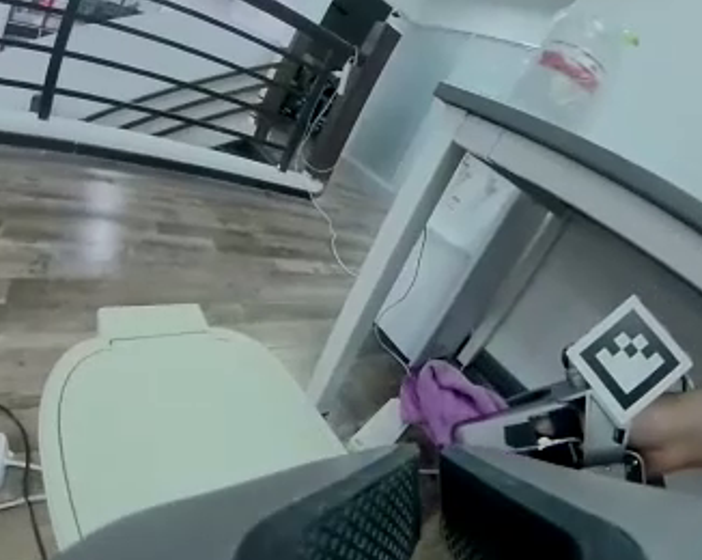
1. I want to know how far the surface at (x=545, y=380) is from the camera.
Approximately 995 mm
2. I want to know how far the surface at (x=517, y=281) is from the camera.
Approximately 1068 mm
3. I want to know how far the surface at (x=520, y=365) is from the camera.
Approximately 1078 mm
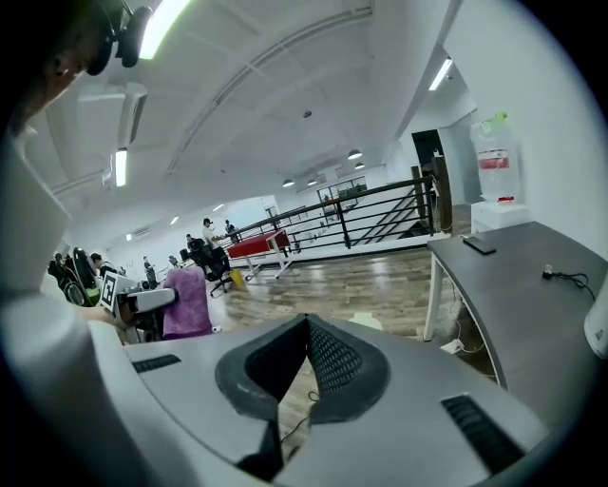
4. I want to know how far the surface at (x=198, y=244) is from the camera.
Approximately 2313 mm
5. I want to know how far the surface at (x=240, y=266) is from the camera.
Approximately 3862 mm
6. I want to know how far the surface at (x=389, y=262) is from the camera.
Approximately 1851 mm
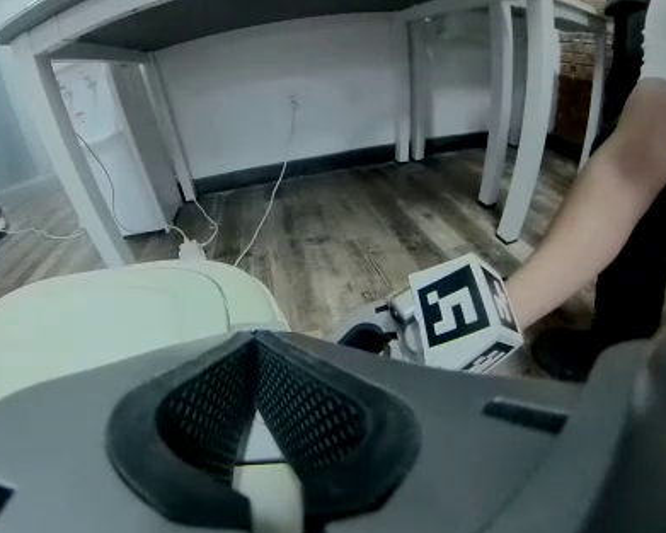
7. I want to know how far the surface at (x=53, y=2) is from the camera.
Approximately 99 mm
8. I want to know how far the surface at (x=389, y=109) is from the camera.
Approximately 1150 mm
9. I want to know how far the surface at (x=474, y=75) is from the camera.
Approximately 1152 mm
